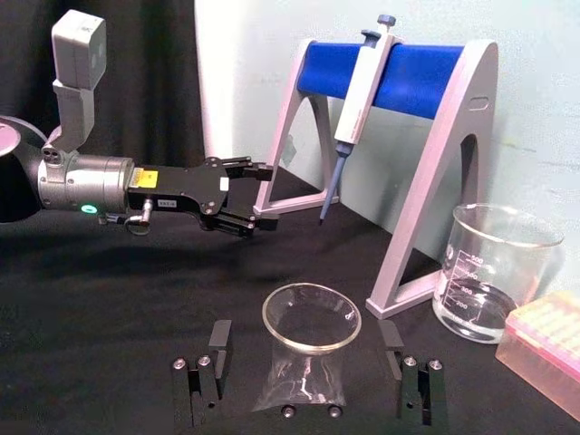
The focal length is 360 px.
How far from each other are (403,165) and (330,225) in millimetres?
146

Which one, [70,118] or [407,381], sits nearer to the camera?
[407,381]

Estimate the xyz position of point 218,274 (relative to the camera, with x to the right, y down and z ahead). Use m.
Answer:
(-0.085, 0.069, 0.438)

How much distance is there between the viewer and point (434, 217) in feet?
1.595

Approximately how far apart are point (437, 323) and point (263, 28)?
735mm

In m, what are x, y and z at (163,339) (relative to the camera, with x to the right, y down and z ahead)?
(-0.118, 0.115, 0.336)

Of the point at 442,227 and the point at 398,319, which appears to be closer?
the point at 398,319

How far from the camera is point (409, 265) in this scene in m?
0.475

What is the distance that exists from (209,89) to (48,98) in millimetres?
392

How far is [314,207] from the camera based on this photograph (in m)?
0.639

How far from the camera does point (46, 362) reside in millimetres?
306

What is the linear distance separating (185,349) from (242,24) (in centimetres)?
84.9

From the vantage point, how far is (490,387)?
306 mm

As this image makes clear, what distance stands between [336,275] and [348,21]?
0.410 meters

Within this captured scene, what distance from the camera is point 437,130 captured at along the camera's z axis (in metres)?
0.326

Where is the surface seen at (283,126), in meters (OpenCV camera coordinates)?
(-0.007, -0.141, 0.550)

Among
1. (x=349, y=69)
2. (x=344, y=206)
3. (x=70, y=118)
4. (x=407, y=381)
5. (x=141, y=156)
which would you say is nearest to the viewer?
(x=407, y=381)

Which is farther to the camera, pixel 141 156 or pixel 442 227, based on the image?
pixel 141 156

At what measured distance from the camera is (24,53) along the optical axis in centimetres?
74.7

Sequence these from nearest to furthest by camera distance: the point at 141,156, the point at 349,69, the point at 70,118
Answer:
the point at 70,118, the point at 349,69, the point at 141,156

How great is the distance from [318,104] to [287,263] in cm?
26.6

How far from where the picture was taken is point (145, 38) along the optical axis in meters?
0.864

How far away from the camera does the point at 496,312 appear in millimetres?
336
